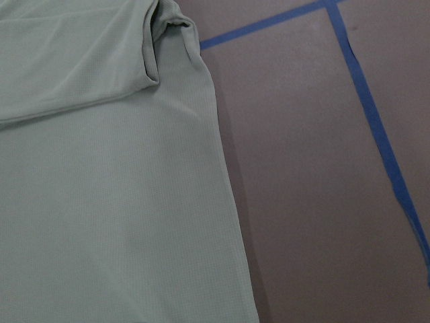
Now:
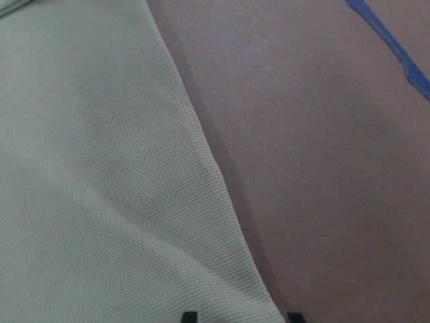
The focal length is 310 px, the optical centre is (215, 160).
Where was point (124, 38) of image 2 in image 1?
[196, 162]
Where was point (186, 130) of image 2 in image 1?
[236, 270]
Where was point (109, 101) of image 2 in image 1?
[176, 220]
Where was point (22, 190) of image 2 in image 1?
[100, 280]
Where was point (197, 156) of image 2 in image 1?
[242, 296]
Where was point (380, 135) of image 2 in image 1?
out of view
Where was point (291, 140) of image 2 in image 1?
[320, 307]
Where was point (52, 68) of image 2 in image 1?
[133, 172]
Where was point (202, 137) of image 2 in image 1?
[248, 280]
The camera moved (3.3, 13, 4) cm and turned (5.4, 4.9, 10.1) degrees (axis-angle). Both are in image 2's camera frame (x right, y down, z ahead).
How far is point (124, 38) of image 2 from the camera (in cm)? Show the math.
In image 1: (196, 162)
Lens distortion: small
Corrected for the turn = (196, 162) rotated by (-5.4, -4.9, -10.1) degrees = (172, 197)
Shift in y = 197 − 38 = 159 px
Pixels from centre = 197 − 160 = 37 px
Depth = (focal length × move down − pixels from centre × move ahead) ÷ shift = (310 × 13 − 37 × 4) ÷ 159 = (4030 − 148) ÷ 159 = 3882 ÷ 159 = 24.4 cm
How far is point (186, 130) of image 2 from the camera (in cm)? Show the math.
In image 1: (236, 270)
Lens distortion: small
Corrected for the turn = (236, 270) rotated by (-5.4, -4.9, -10.1) degrees = (232, 300)
Shift in y = 300 − 130 = 170 px
Pixels from centre = 300 − 160 = 140 px
Depth = (focal length × move down − pixels from centre × move ahead) ÷ shift = (310 × 13 − 140 × 4) ÷ 170 = (4030 − 560) ÷ 170 = 3470 ÷ 170 = 20.4 cm
